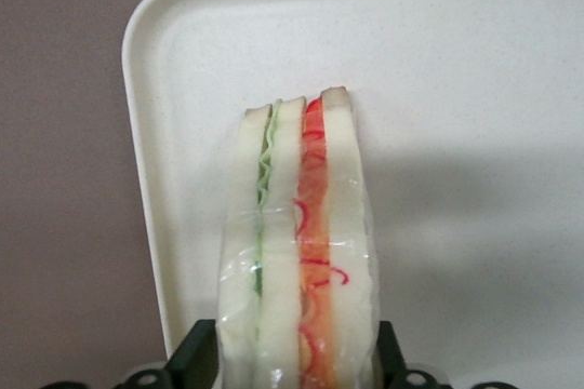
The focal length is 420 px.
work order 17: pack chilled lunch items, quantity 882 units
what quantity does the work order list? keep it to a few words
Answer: 882 units
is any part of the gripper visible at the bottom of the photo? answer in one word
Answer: yes
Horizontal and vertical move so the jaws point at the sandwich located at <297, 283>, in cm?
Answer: right 0.3 centimeters and up 3.4 centimeters
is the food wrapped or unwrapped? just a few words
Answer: wrapped in clear plastic
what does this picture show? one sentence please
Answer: a sandwich in clear plastic wrap sits between black gripper fingers, over a pale tray on a brownish surface.
